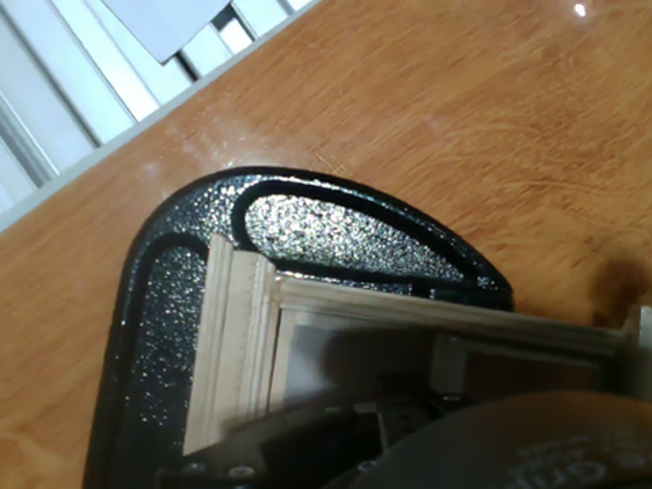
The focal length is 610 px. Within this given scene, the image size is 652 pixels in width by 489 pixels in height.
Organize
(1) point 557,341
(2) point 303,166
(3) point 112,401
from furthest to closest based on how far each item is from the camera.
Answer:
1. (2) point 303,166
2. (3) point 112,401
3. (1) point 557,341

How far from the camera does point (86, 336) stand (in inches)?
9.12

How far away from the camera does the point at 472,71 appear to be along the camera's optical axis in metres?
0.24

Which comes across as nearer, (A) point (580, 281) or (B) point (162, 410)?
(B) point (162, 410)

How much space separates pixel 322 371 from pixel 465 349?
5.0 cm

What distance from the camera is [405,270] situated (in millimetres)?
222

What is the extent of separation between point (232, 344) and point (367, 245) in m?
0.06

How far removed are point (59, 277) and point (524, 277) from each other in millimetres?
179

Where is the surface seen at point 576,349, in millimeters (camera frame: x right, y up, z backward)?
(77, -33, -195)

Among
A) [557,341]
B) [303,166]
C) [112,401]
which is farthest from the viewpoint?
[303,166]

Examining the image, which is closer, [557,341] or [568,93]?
[557,341]

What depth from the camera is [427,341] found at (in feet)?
0.69

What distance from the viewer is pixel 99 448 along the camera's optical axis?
0.22 m

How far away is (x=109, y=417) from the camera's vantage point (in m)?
0.22

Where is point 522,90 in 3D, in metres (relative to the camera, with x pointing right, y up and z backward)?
(0.076, 0.060, -0.244)

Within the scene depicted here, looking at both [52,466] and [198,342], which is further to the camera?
[52,466]

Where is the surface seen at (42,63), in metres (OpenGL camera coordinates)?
(-0.110, 0.071, -0.236)

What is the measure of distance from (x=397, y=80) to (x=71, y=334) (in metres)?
0.16

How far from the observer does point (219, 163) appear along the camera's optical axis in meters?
0.24

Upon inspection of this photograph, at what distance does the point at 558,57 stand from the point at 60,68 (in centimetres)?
19.4

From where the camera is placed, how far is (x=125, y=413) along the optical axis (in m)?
0.22

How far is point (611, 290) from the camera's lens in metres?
0.24

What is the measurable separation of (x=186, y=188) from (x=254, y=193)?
0.03 metres
